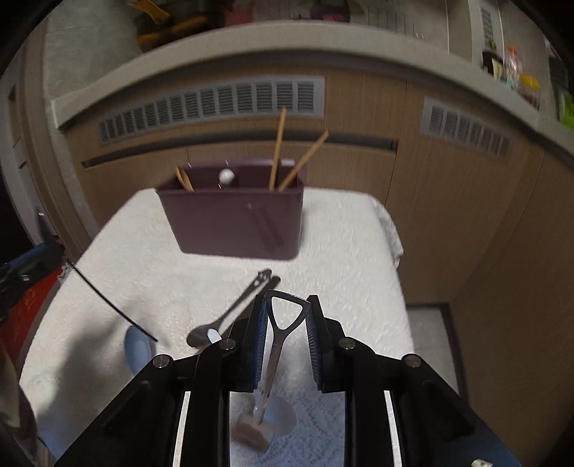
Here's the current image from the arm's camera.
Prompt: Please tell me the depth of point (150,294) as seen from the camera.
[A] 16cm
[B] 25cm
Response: B

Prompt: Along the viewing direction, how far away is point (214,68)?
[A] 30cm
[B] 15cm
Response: A

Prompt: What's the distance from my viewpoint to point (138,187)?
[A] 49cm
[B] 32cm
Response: A

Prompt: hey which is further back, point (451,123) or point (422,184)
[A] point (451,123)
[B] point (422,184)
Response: B

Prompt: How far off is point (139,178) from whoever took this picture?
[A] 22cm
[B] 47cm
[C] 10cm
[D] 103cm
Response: B

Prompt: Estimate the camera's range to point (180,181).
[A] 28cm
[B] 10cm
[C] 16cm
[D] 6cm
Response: A

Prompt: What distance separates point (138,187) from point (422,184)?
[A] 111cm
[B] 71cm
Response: B

